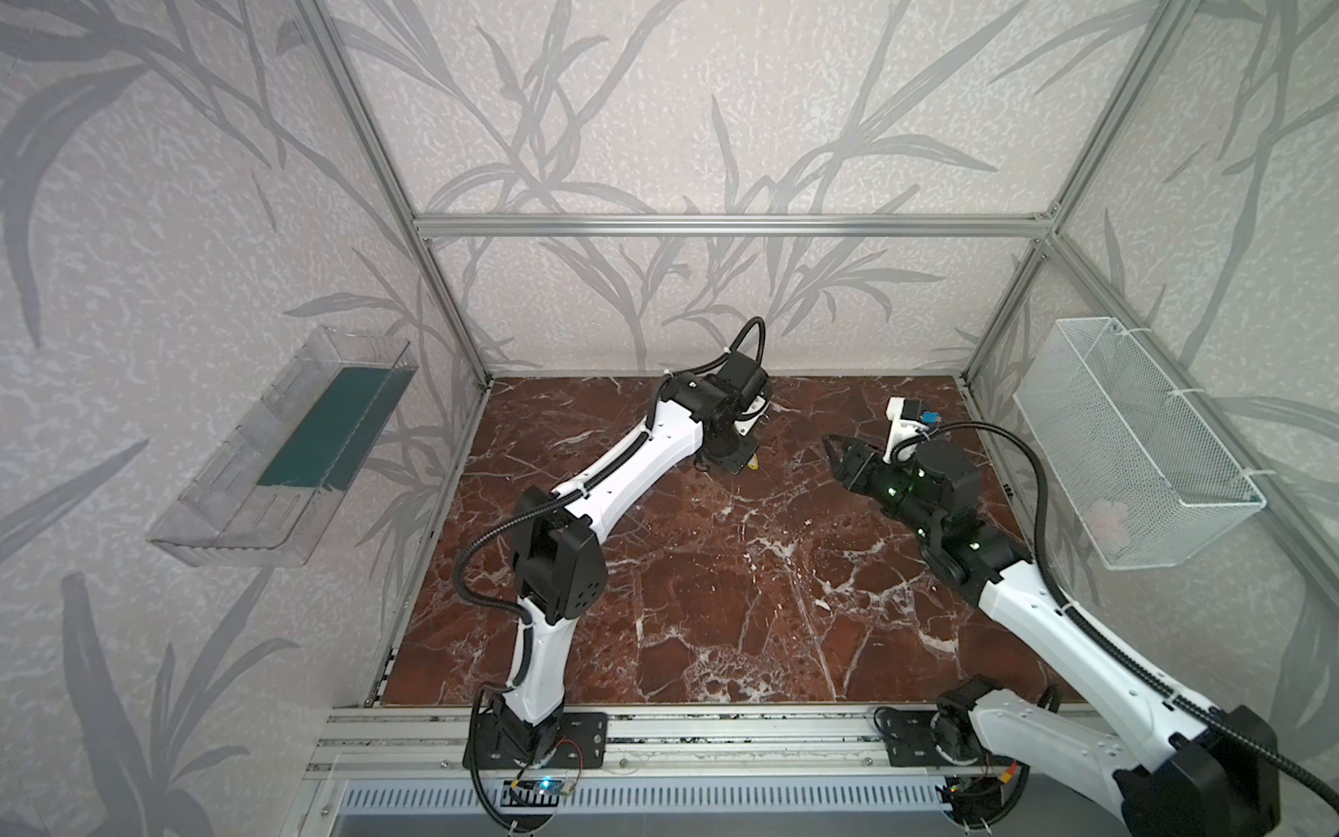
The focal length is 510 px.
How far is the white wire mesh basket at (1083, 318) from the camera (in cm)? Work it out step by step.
Edge pixels: (1054, 319), (1112, 317)
True size ≈ 9.6 cm
Size in pixels = √((1112 − 1054)² + (319 − 317)²) = 58 px
Depth = focal length × true size ÷ size in pixels = 510 × 9.6 ÷ 58 = 84.4 cm
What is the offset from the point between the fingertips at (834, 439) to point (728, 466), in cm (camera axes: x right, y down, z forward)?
-15.9, 4.1, 0.2
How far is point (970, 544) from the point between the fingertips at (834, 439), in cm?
25.1
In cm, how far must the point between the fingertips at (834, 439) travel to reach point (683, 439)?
28.6
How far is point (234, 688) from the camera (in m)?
0.627
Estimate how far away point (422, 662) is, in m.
0.831
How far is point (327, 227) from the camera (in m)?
0.778
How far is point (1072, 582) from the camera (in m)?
0.959
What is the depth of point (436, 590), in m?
0.904
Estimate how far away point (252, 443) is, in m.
0.645
